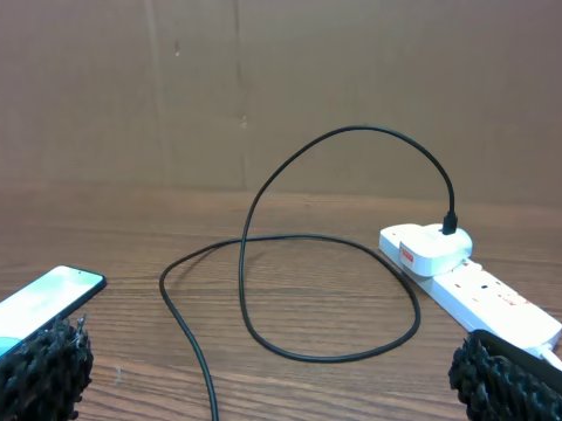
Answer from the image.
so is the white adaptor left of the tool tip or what No.
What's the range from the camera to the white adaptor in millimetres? It's about 343 millimeters away.
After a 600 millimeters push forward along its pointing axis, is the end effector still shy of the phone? No.
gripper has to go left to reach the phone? Yes.
